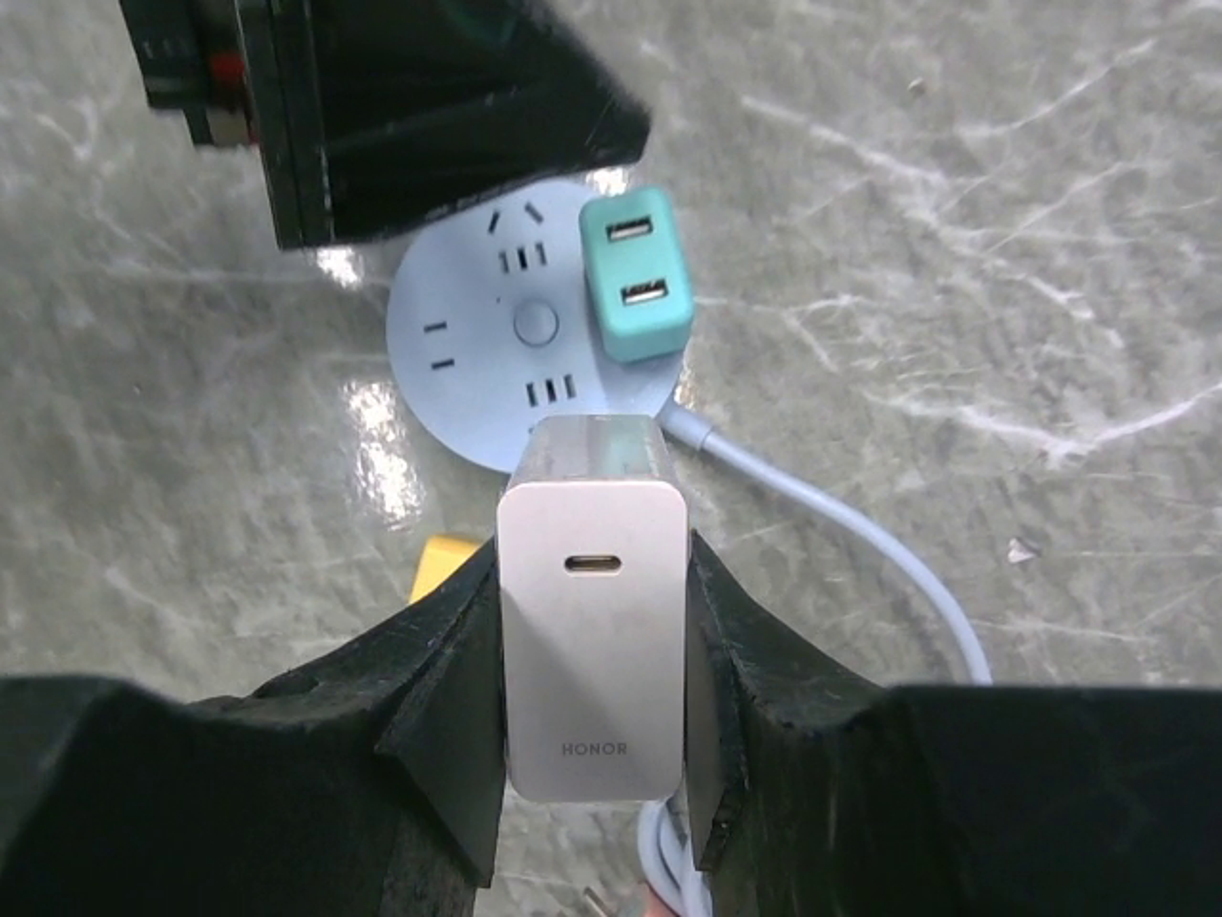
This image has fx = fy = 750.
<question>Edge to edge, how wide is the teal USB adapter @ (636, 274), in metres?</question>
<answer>0.027</answer>
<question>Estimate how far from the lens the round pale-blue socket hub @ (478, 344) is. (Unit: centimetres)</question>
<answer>24.8</answer>
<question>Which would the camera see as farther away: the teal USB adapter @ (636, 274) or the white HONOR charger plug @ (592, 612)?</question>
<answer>teal USB adapter</answer>
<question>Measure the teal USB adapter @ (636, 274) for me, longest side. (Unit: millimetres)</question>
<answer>48</answer>
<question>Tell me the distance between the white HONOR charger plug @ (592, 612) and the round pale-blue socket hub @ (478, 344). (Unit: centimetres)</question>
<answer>15.0</answer>
